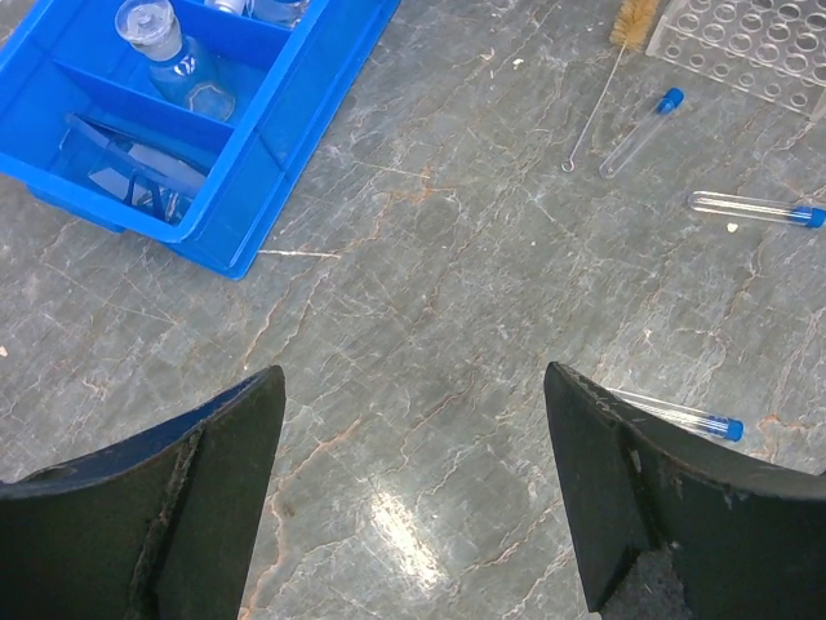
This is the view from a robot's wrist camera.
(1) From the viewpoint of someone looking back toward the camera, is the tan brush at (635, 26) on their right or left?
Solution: left
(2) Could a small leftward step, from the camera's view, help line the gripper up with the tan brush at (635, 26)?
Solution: no
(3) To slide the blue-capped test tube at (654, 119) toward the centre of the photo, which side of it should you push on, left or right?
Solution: right
